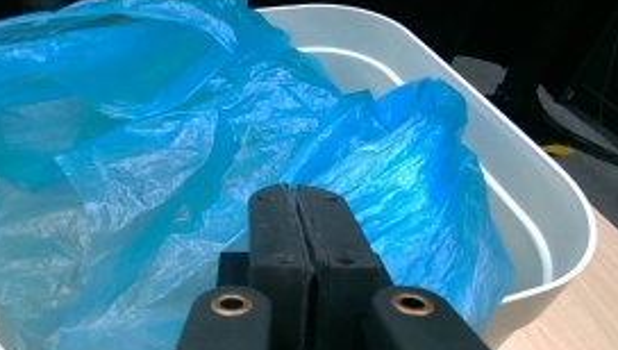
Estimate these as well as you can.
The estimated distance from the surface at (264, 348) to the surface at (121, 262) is 7 centimeters.
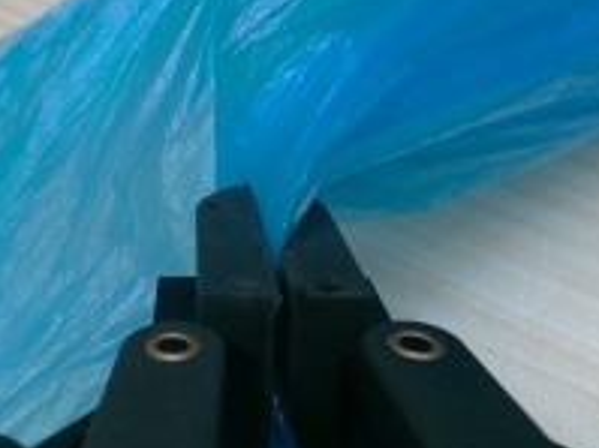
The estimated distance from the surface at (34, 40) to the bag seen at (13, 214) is 6 centimeters.
